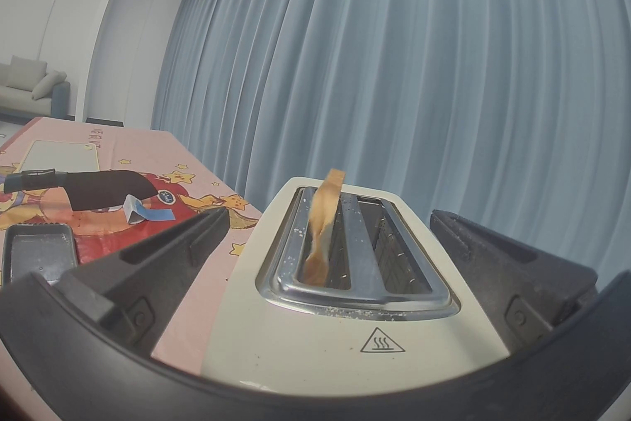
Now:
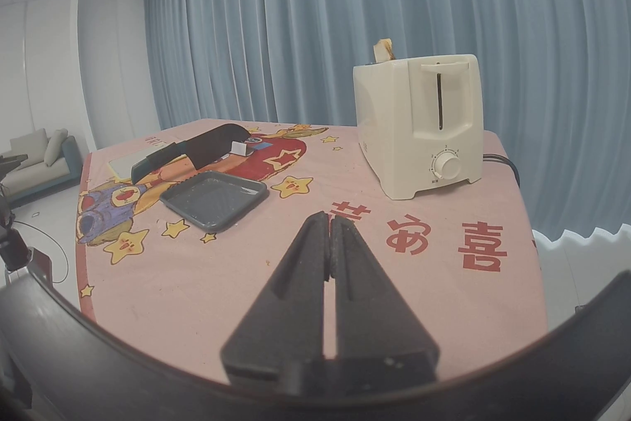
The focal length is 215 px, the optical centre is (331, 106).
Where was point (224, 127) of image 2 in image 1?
[122, 174]
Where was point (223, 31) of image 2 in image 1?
[235, 46]
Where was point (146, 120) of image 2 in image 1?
[141, 102]
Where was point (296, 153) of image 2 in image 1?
hidden
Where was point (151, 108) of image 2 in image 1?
[152, 92]
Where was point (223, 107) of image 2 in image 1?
[207, 121]
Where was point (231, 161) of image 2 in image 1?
[110, 222]
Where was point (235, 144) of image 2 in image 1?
[130, 199]
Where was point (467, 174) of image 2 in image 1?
out of view
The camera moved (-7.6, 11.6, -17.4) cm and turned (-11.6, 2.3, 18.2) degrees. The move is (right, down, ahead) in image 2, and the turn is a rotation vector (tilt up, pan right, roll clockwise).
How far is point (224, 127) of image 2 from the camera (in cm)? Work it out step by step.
Same point in image 1: (122, 174)
Lens distortion: too large to triangulate
Depth by eye ~ 45.2 cm
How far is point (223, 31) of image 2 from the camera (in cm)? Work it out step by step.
Same point in image 1: (235, 46)
Lens distortion: too large to triangulate
Depth by eye ~ 157.1 cm
